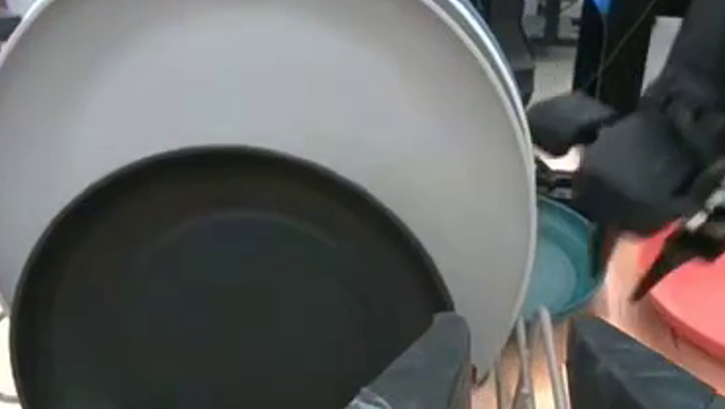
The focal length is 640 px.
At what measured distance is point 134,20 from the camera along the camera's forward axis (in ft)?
0.96

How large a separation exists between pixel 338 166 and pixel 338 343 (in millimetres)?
82

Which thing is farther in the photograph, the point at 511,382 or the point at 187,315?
the point at 511,382

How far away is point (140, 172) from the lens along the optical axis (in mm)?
282

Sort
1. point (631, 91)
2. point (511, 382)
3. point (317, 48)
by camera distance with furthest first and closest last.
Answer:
point (631, 91)
point (511, 382)
point (317, 48)

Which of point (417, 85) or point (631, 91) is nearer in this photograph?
point (417, 85)

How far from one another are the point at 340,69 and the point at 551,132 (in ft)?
0.52

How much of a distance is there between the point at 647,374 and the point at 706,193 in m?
0.29

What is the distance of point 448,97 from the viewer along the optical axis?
0.939 feet

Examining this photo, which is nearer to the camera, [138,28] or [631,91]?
[138,28]

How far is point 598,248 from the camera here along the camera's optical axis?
415 millimetres

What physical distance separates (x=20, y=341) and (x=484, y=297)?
20.4cm

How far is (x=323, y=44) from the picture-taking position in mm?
285

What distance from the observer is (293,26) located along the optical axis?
0.28 meters

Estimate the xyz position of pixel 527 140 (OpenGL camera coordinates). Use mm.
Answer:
(77, 30, -291)

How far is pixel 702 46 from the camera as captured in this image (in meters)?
0.30

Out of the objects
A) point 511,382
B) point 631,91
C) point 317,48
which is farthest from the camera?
point 631,91

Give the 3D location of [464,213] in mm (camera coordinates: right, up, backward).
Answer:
(49, -4, -302)

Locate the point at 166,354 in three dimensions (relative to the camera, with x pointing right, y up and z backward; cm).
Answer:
(-8.8, -6.9, -30.5)

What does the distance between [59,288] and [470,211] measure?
0.608 ft

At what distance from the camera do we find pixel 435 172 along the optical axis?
29.8 cm

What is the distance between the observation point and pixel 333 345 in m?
0.30
